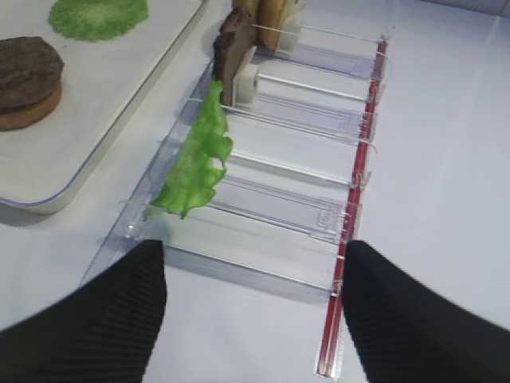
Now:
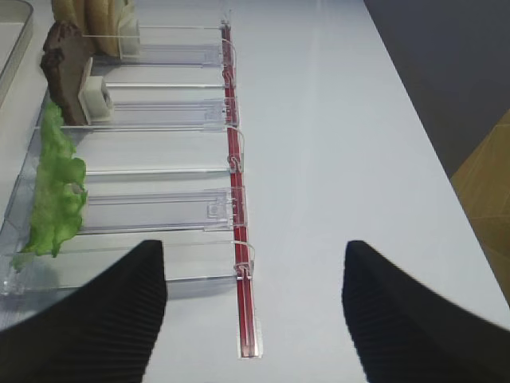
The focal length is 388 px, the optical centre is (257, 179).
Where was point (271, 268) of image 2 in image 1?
hidden
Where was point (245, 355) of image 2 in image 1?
[321, 372]
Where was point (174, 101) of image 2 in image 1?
[314, 104]
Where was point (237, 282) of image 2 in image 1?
[331, 297]
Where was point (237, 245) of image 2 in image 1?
[339, 261]
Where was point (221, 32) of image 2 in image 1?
[377, 46]
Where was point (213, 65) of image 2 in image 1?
[360, 77]
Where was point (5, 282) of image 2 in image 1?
[130, 227]
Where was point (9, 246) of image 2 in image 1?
[142, 196]
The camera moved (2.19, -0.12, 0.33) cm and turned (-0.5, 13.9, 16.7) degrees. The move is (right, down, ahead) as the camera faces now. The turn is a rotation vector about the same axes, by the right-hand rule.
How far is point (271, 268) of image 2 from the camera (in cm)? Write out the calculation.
Match in image 1: hidden, so can't triangulate
Depth by eye ~ 30.6 cm
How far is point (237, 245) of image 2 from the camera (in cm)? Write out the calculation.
Match in image 1: (339, 261)
Lens distortion: small
Without the rotation = (339, 261) rotated by (0.5, -13.9, -16.7) degrees = (264, 242)
Parallax in x = 264 - 237 = 27 px
Pixels from centre = 264 - 257 = 7 px
Depth = (focal length * move right - pixels from centre * move ahead) / parallax = (388 * 2.19 - 7 * 0.33) / 27 = (849.72 - 2.31) / 27 = 847.41 / 27 = 31.4 cm
